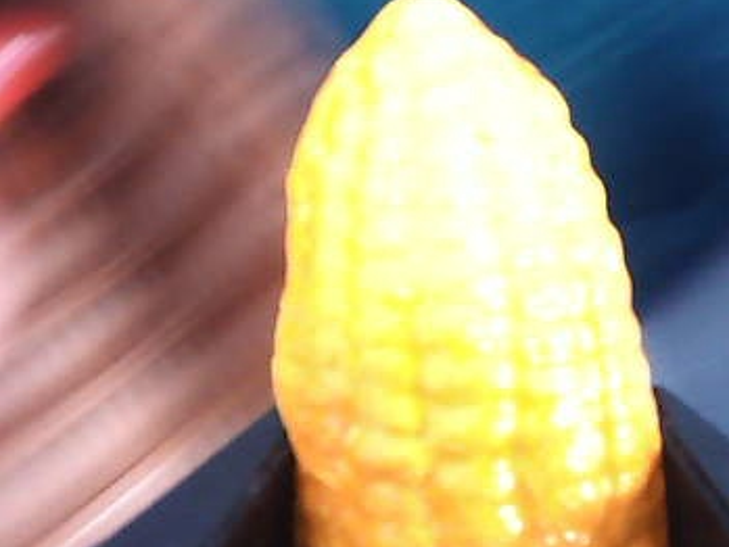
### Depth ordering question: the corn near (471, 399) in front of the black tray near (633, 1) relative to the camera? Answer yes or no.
Yes

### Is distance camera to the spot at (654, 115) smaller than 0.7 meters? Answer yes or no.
Yes

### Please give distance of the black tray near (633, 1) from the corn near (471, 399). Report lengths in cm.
Best guess: 24.6 centimeters.

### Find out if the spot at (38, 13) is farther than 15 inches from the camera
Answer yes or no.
No

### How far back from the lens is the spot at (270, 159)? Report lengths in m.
The spot at (270, 159) sits about 0.225 meters away.

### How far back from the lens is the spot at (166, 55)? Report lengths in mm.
Estimated at 218 millimeters.

